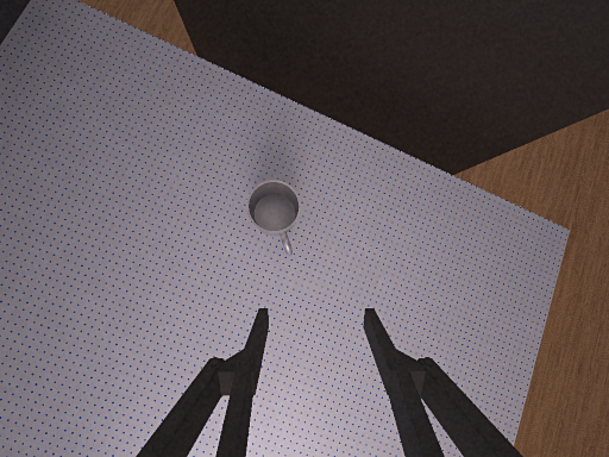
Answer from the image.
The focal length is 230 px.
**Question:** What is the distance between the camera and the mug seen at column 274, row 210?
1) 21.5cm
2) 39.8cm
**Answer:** 2)

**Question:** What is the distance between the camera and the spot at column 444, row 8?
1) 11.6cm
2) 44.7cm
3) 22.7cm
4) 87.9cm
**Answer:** 2)

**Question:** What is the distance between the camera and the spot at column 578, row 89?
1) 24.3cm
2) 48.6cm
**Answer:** 2)

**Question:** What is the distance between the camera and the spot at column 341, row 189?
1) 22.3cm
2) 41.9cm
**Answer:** 2)

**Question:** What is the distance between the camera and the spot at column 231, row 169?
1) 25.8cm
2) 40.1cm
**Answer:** 2)

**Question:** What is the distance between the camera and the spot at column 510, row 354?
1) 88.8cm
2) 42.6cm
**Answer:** 2)

